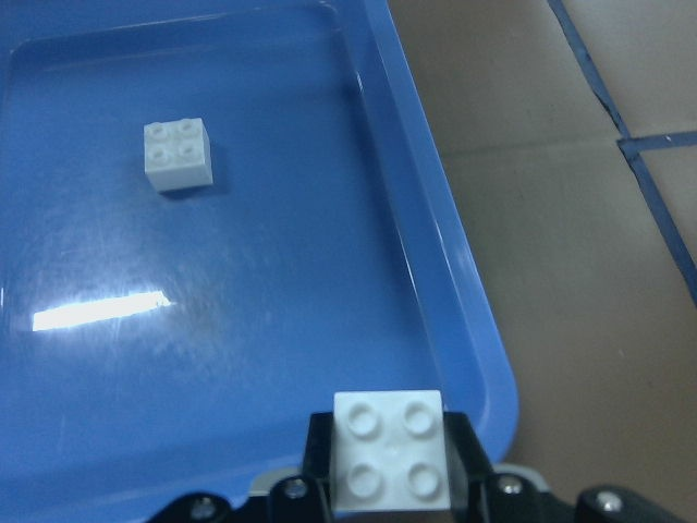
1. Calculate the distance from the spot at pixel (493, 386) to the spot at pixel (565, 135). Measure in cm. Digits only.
17.7
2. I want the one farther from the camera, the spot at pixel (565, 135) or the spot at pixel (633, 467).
spot at pixel (565, 135)
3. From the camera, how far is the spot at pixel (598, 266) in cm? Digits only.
27.3
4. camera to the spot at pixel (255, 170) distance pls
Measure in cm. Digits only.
29.4
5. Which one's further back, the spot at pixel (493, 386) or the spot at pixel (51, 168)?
spot at pixel (51, 168)
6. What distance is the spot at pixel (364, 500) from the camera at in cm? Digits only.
14.1
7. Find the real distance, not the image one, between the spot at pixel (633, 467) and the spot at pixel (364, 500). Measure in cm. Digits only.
15.6
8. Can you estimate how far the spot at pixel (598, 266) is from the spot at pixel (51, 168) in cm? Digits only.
31.2
